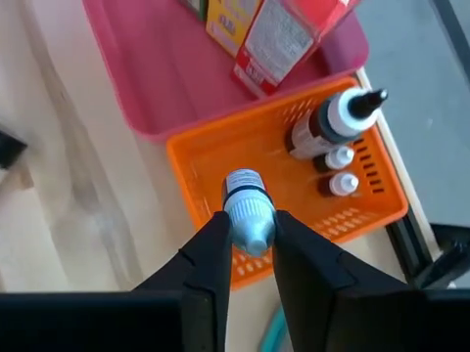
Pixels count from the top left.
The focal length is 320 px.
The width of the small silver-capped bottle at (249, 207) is 1.5 centimetres.
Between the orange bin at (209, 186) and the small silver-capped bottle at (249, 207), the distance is 17.4 centimetres.
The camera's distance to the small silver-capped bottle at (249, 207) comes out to 10.3 centimetres.
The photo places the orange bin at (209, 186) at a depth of 27.5 centimetres.
